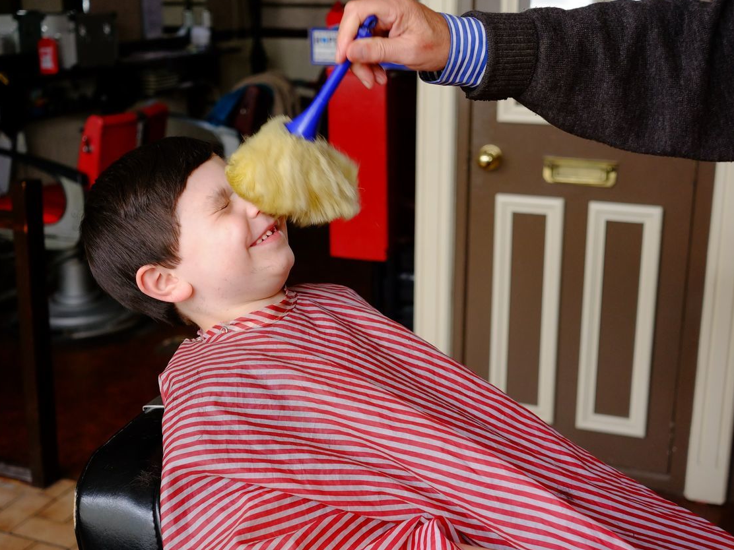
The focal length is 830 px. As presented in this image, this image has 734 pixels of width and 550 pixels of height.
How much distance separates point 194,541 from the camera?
3.77 ft

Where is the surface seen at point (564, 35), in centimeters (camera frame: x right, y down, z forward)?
(31, -37, 129)

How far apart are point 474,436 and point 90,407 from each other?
2426mm

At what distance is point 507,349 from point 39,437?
1.59 m

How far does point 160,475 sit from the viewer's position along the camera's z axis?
123 centimetres

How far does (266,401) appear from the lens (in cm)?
125

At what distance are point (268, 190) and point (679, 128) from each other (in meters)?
0.69

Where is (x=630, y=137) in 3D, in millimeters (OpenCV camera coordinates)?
(436, -228, 1368)

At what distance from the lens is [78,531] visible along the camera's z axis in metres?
1.24

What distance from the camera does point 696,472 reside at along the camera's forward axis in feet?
8.85

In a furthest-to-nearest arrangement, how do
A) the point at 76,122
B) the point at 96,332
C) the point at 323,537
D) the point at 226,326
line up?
1. the point at 76,122
2. the point at 96,332
3. the point at 226,326
4. the point at 323,537

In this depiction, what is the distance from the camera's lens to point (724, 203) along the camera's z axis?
243 centimetres

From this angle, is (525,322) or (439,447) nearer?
(439,447)

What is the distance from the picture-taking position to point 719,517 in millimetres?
2648

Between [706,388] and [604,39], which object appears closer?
[604,39]

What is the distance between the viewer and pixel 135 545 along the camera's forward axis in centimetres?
121

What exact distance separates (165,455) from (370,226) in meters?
1.77

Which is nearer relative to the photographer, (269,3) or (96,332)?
(96,332)

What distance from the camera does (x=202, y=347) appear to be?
1391mm

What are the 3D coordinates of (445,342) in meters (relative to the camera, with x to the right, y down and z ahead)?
(0.27, 0.23, 2.85)

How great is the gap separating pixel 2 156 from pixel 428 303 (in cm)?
296

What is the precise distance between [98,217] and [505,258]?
5.37ft

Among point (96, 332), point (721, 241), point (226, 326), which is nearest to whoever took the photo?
point (226, 326)
